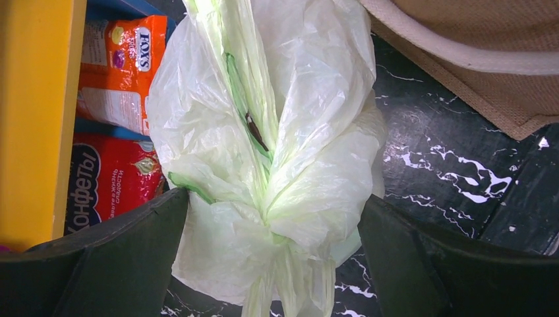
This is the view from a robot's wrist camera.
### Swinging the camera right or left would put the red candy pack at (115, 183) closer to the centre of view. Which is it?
left

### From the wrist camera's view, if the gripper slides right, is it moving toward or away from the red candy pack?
away from

